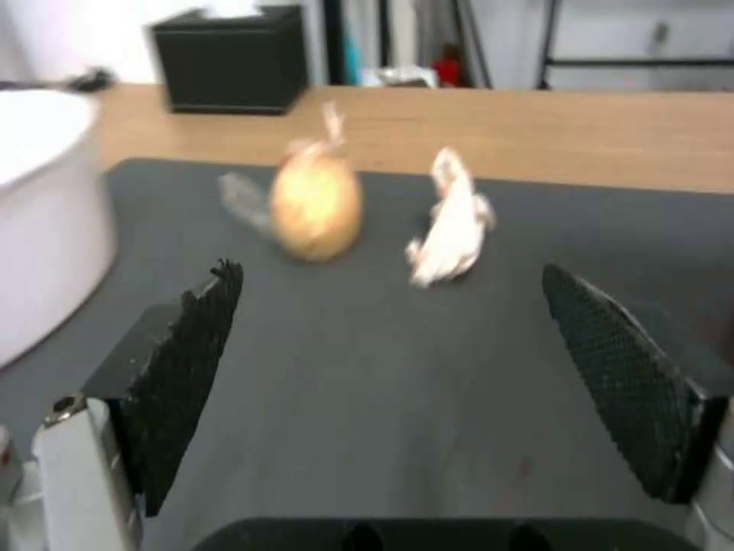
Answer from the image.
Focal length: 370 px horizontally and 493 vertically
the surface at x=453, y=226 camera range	27.9 centimeters
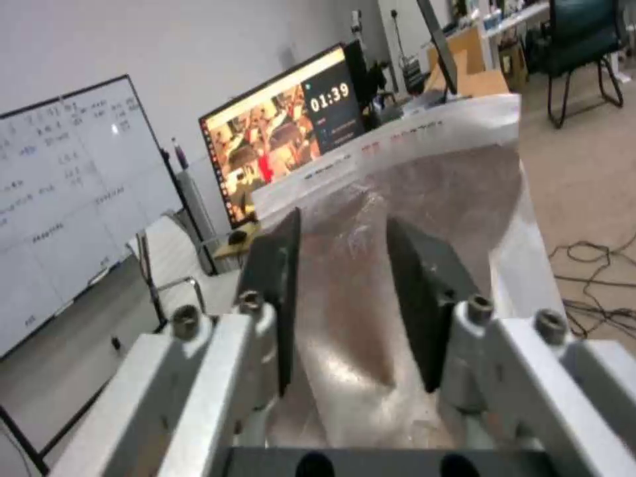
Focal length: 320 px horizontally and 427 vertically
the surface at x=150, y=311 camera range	291.5 centimeters
